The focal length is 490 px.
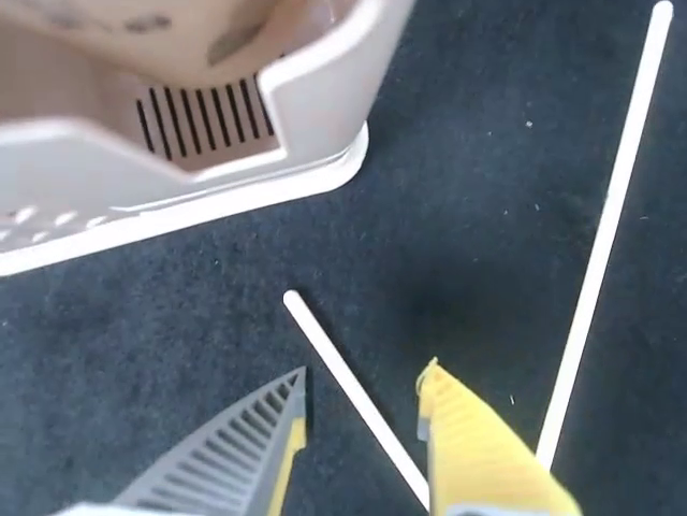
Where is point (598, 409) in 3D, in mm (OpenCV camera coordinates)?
(103, 61, 190)

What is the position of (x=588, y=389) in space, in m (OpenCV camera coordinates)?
(0.097, 0.052, 0.186)

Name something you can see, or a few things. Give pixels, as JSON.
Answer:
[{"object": "diagonal chopstick", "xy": [344, 371]}]

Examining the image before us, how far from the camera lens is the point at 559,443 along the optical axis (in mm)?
197

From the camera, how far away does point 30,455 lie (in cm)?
19.5

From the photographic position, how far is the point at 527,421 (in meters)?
0.193

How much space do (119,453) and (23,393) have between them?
1.68 inches

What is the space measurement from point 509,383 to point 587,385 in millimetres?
30

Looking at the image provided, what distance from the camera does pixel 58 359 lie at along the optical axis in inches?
7.01

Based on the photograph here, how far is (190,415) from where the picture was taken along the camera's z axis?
0.615 ft

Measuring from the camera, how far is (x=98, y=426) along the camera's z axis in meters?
0.190

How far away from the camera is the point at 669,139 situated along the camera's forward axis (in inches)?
5.96

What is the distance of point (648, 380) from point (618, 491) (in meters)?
0.058

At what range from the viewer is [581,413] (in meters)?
0.191

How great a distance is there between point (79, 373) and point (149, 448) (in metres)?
0.041
